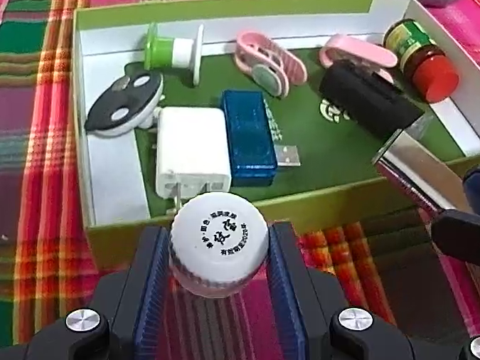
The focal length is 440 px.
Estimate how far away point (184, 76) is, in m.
0.256
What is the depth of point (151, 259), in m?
0.101
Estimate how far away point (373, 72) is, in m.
0.242
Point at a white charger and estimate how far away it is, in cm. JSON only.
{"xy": [192, 148], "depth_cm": 19.4}
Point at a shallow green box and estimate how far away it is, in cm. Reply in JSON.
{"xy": [116, 205], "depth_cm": 19.1}
